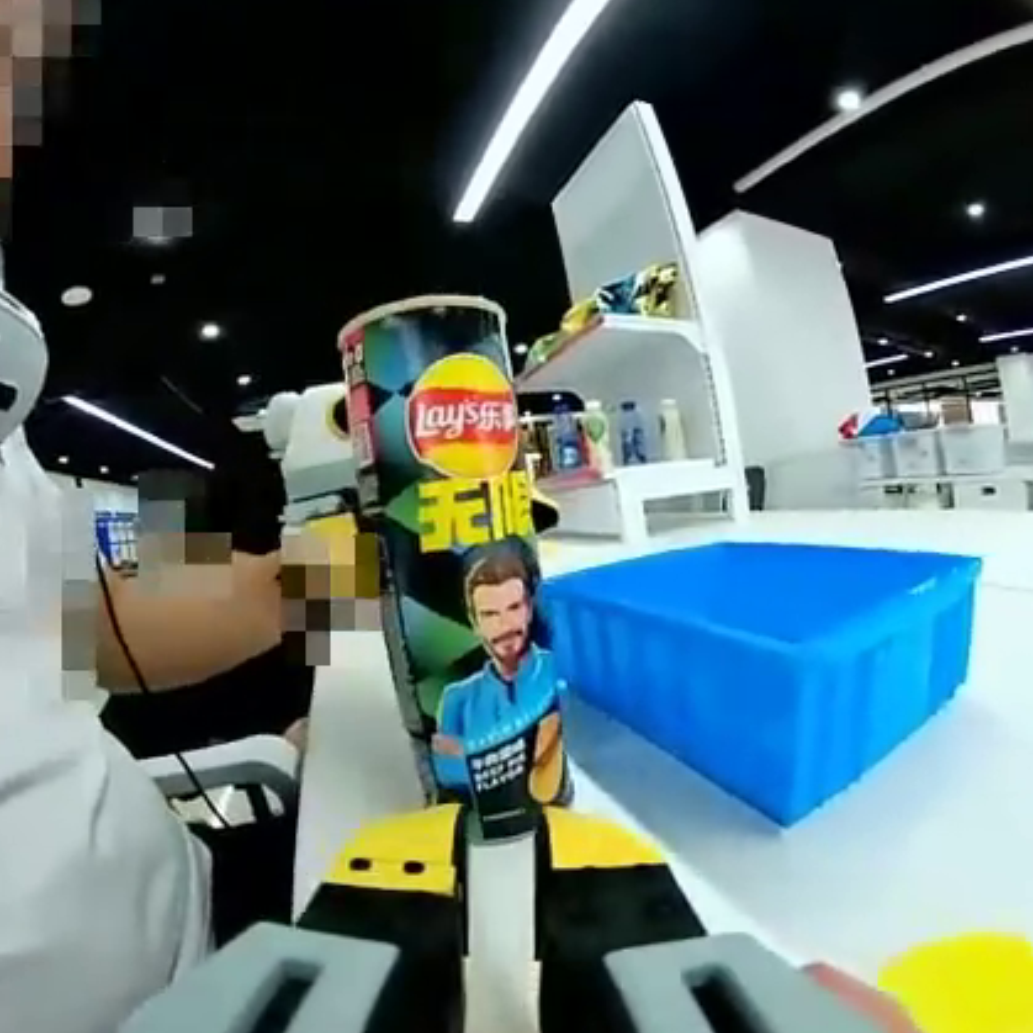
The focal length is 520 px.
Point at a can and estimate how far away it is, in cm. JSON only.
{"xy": [430, 395], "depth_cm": 16.5}
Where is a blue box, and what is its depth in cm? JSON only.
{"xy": [775, 666], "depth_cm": 14.9}
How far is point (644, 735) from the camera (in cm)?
25.0
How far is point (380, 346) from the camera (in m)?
0.165
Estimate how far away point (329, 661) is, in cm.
50.0
